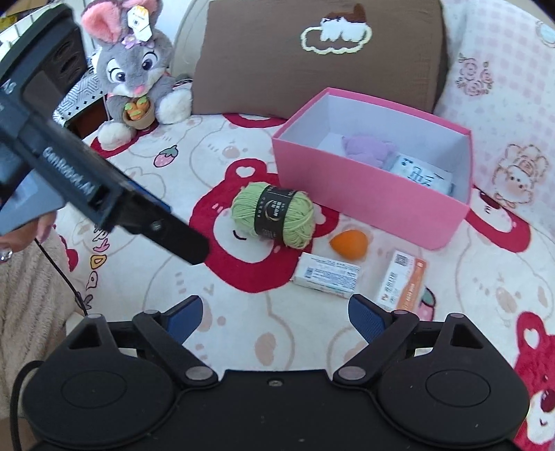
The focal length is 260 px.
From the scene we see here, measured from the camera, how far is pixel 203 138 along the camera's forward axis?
574 mm

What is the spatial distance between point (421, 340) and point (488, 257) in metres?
0.364

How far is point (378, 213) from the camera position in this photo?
0.344m

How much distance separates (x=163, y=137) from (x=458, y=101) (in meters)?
0.683

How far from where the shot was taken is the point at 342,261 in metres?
0.329

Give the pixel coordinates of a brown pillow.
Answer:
(312, 59)

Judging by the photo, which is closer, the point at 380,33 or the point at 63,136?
the point at 63,136

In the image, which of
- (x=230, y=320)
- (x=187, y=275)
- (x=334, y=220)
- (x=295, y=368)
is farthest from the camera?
(x=334, y=220)

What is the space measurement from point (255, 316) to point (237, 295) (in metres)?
0.040

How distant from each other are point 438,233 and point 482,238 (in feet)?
0.405

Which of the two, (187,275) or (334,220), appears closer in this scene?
(187,275)

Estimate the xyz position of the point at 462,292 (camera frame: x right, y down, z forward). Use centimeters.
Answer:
(26.1, 7.3, 28.5)

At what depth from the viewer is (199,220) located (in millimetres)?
419

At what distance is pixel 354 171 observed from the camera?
0.309 metres

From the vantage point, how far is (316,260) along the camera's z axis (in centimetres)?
33.6

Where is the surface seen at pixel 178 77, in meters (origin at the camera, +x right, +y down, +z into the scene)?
(-0.437, -0.743, 0.946)

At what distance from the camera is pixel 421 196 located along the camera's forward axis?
0.273 meters

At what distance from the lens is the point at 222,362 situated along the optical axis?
0.910ft
